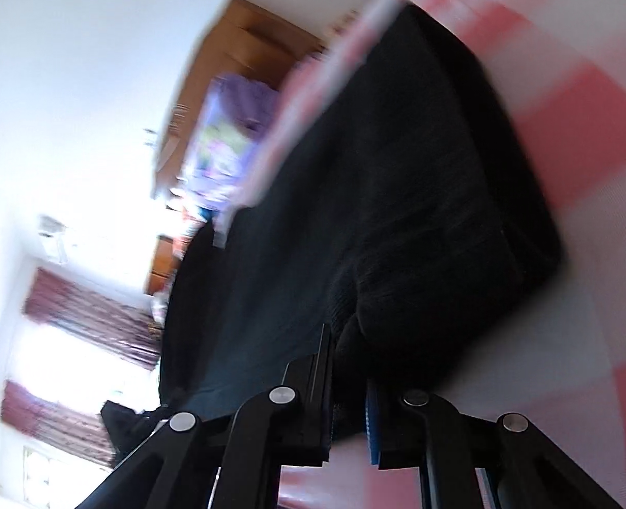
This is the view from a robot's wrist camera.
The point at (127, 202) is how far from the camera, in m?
roughly 2.820 m
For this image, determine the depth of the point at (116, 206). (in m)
roughly 2.872 m
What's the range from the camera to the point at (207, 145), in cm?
roughly 149.7 cm
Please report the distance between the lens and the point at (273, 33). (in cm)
roughly 146.9 cm
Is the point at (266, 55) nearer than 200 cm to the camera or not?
yes
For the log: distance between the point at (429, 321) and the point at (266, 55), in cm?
roughly 187.6 cm
